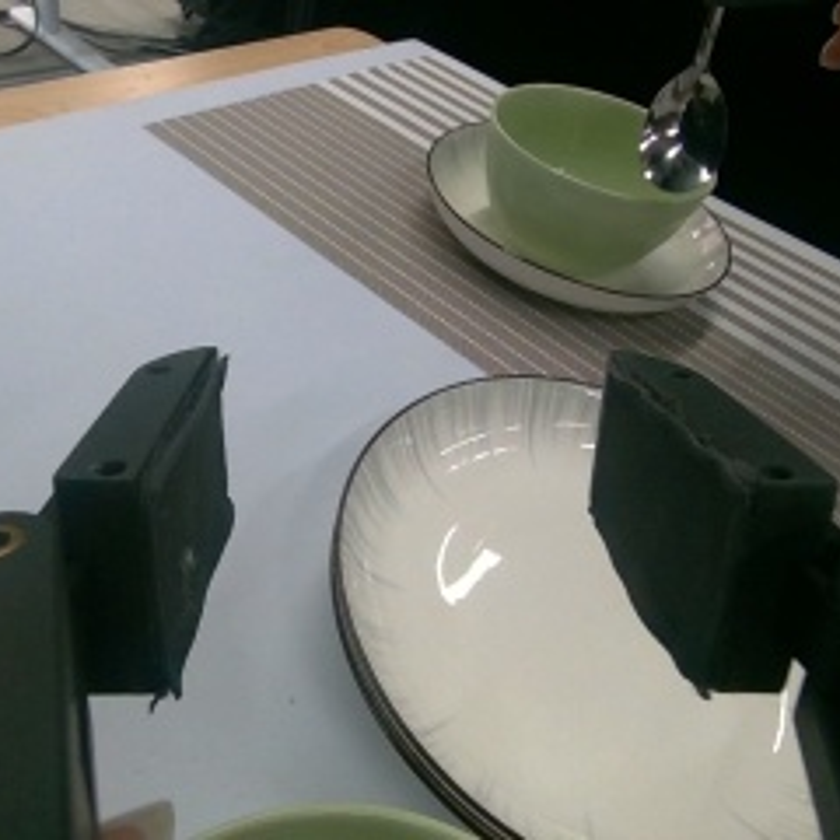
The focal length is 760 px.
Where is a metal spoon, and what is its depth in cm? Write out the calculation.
Pixel: (680, 145)
Opposite edges: (656, 99), (722, 99)
Apparent size = 722 - 656 = 66 px
Real size: about 2.8 cm
Depth = focal length * real size / apparent size = 760 * 2.8 / 66 = 32.2 cm
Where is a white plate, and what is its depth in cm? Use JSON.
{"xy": [540, 712], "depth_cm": 23.3}
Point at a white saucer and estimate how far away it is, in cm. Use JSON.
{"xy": [649, 288], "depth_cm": 41.7}
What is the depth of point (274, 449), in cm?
30.0
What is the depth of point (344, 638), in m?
0.208
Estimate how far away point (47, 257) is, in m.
0.355
